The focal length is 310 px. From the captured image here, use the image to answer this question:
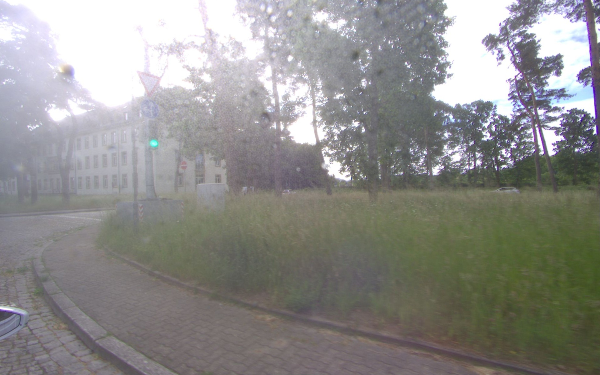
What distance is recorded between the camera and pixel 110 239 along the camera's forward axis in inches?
307

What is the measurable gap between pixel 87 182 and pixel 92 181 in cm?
196

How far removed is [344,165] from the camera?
1977 cm

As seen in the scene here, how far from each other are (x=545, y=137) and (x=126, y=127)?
58.6m

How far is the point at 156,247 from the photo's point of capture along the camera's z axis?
5.82m

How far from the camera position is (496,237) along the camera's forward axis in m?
3.25

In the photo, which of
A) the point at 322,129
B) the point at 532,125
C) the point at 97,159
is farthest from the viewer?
the point at 97,159

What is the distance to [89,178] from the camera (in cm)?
5645

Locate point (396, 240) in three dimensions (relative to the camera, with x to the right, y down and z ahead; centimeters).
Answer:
(122, 57, 388)

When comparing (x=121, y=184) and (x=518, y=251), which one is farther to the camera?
(x=121, y=184)

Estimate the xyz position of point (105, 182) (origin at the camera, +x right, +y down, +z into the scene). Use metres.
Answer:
(-34.04, -1.83, 53.70)

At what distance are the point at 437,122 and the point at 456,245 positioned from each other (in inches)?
602

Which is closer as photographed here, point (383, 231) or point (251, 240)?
point (383, 231)

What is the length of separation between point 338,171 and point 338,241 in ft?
51.3

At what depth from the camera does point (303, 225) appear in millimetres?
4928

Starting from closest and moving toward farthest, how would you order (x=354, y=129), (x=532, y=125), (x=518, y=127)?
(x=354, y=129)
(x=532, y=125)
(x=518, y=127)

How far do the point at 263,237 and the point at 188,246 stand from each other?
167 centimetres

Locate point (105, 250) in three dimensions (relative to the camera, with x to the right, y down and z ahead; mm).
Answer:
(-4705, 1336, 7403)

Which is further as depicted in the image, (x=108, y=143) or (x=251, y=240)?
(x=108, y=143)

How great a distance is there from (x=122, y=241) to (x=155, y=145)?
3.50 metres

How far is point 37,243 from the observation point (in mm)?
9239

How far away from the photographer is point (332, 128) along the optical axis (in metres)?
20.9

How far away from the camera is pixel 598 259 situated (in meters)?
2.90
